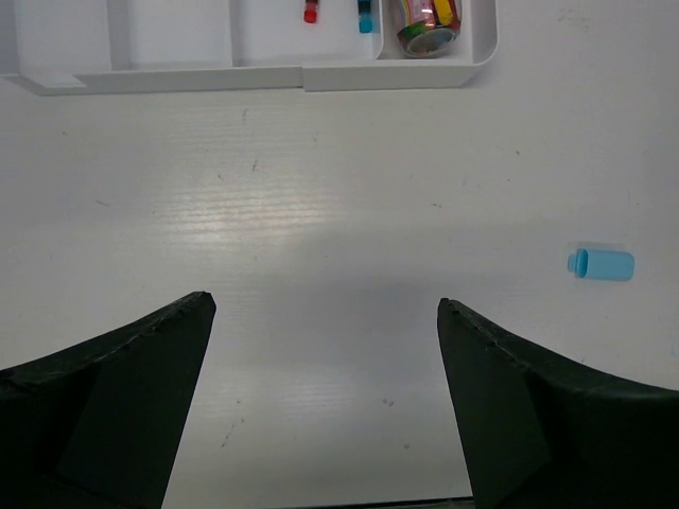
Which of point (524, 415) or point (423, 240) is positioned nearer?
point (524, 415)

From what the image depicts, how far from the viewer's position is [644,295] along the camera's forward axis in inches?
13.42

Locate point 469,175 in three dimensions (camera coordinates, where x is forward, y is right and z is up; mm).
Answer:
(327, 102, 65)

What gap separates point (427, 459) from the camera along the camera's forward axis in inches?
13.29

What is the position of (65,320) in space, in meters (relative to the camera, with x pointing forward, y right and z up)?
(0.313, -0.208, -0.047)

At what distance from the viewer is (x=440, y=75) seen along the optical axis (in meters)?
0.30

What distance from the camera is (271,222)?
12.57 inches

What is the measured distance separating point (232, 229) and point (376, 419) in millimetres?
188

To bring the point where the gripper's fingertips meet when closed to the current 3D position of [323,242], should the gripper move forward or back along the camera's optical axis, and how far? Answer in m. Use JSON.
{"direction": "forward", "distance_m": 0.173}

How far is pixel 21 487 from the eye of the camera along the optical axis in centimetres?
6.6

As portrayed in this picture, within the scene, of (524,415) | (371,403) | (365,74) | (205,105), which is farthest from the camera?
(371,403)

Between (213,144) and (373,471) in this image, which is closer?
(213,144)

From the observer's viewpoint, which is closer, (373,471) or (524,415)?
(524,415)

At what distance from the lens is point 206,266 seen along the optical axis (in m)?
0.32

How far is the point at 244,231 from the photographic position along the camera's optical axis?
31.8 cm

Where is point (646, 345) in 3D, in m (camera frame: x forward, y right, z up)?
(0.343, 0.256, -0.072)

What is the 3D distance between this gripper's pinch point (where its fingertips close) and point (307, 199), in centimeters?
18.2

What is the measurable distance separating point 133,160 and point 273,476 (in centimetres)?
26.8

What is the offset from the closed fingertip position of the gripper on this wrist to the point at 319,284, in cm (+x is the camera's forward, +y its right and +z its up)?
(17.5, -0.9, -0.4)

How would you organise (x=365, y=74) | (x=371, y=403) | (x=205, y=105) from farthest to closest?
(x=371, y=403) → (x=205, y=105) → (x=365, y=74)

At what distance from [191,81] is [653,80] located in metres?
0.36

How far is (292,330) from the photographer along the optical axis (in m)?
0.33

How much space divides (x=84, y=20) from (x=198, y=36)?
8.3 cm

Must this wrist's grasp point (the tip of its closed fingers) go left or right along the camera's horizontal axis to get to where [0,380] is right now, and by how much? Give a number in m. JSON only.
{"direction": "left", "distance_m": 0.053}

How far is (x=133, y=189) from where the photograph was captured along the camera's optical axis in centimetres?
31.1

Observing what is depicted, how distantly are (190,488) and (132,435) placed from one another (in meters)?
0.28

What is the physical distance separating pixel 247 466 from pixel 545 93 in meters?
0.38
